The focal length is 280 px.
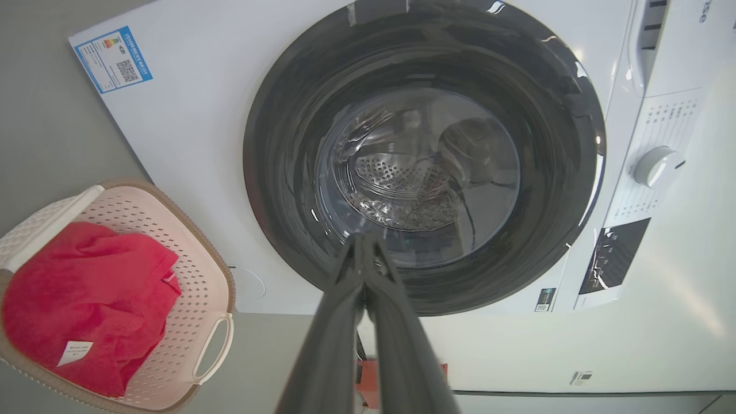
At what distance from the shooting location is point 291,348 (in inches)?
39.74

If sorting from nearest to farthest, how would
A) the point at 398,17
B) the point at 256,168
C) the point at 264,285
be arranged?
the point at 398,17 → the point at 256,168 → the point at 264,285

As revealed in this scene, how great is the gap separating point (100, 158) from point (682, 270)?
3.883 ft

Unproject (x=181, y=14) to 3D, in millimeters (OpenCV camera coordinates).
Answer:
(-255, -276, 364)

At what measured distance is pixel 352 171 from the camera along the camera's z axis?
1.618 ft

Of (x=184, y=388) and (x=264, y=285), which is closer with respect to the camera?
(x=184, y=388)

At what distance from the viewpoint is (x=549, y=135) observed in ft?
1.228

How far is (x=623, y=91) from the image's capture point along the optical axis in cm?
36.8

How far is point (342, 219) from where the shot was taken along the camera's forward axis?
1.740 feet

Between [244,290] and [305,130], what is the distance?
1.469 ft

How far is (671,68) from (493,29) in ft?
0.836

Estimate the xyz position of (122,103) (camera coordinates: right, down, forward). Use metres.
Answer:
(-0.410, -0.189, 0.444)

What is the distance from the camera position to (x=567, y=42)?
1.114 feet

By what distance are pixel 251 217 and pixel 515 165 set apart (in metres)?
0.464

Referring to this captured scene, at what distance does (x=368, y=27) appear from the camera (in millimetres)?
327

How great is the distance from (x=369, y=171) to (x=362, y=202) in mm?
63

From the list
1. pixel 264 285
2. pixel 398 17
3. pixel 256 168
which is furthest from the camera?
pixel 264 285

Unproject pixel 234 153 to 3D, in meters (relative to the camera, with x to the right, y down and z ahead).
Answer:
(-0.226, -0.108, 0.466)

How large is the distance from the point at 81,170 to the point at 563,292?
0.893 metres

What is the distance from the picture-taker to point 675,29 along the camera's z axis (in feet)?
1.056

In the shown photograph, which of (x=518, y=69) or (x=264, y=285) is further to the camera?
(x=264, y=285)

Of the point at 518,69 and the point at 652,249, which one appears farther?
the point at 652,249

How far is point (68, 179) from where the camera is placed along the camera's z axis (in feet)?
1.342
